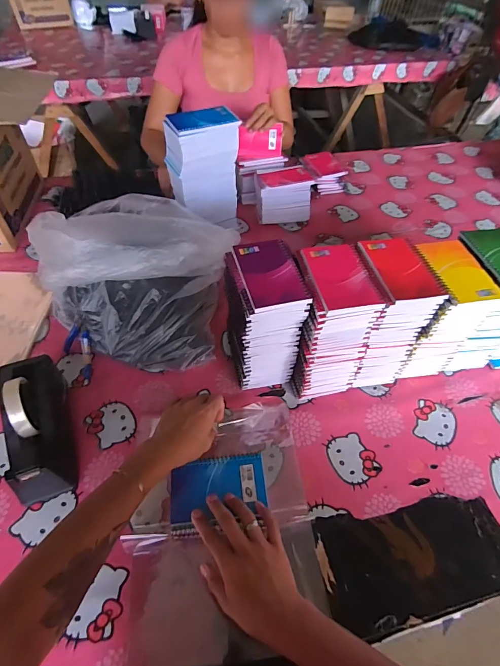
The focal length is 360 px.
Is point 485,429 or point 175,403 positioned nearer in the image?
point 175,403

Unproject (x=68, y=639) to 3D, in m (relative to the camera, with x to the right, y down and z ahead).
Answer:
(-0.224, 0.378, 0.450)

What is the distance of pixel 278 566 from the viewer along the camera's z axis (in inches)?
16.83

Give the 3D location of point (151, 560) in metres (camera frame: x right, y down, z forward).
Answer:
(-0.136, 0.316, 0.505)

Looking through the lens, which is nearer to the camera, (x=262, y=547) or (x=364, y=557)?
(x=262, y=547)

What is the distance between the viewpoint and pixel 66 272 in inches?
23.87

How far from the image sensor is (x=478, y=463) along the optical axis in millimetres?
612

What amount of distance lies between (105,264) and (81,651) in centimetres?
52.0

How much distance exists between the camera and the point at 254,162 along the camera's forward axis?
1034 millimetres

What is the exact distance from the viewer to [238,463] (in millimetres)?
536

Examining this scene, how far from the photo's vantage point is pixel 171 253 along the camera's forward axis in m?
0.60

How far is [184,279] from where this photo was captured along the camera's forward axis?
679 millimetres

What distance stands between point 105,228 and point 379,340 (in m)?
0.48

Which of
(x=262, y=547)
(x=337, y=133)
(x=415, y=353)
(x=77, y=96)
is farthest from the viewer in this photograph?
(x=337, y=133)

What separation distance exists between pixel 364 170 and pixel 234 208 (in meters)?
0.60

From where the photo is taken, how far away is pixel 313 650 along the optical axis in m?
0.38

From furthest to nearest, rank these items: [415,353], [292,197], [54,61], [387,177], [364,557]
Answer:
[54,61] → [387,177] → [292,197] → [415,353] → [364,557]

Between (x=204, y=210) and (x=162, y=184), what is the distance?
23.8 cm

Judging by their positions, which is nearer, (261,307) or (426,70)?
(261,307)

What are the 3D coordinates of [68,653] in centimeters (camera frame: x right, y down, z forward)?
(-22.0, 38.9, 44.2)

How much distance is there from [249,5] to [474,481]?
52.48 inches

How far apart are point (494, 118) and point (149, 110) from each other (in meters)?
1.86

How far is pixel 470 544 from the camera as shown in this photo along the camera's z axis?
535 mm
